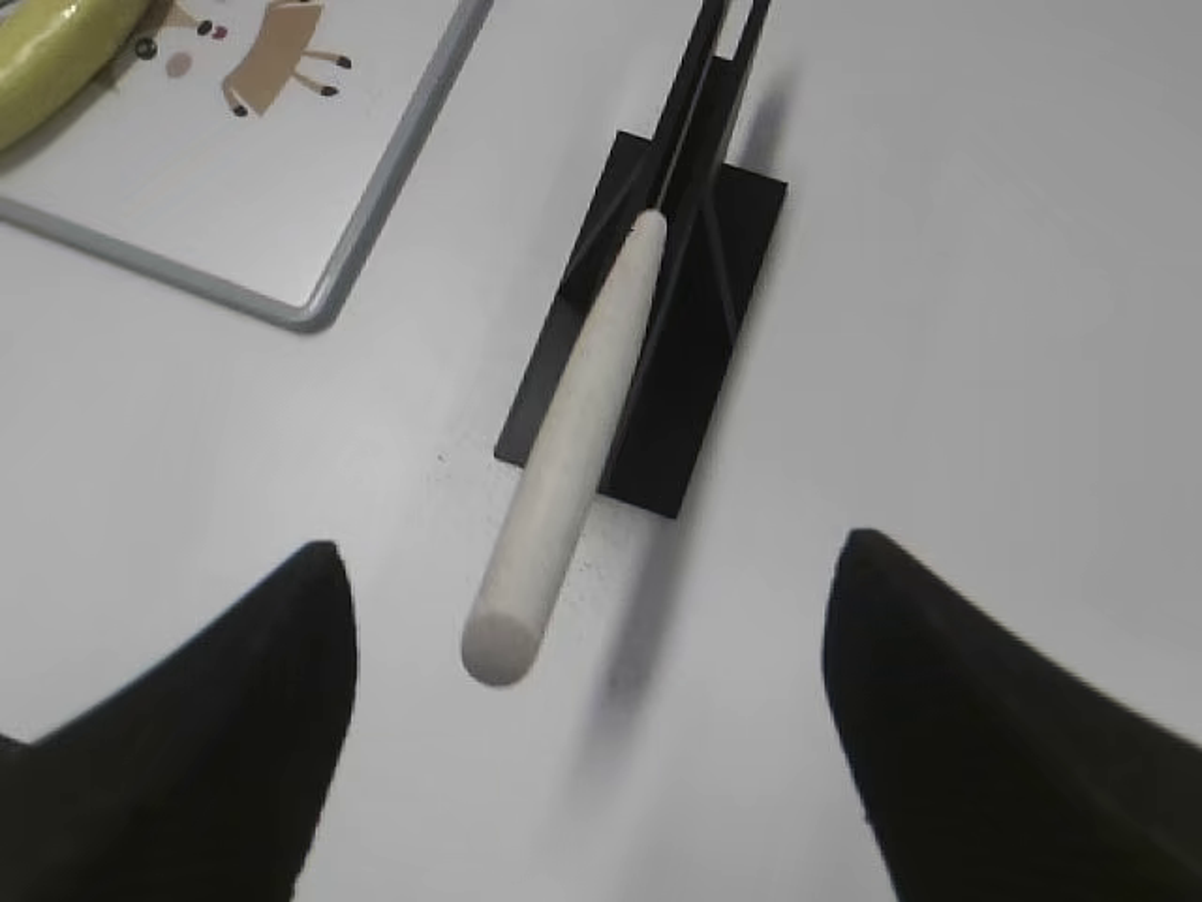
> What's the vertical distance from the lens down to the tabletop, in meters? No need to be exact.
The camera is at 0.37 metres.
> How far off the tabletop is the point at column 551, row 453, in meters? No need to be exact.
Its height is 0.15 metres.
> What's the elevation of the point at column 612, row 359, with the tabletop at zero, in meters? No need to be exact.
It's 0.15 metres up.
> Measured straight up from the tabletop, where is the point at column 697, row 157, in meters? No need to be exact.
Its height is 0.13 metres.
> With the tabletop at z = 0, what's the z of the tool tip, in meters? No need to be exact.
The tips are 0.25 metres up.
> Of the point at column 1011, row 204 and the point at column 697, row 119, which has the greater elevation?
It's the point at column 697, row 119.
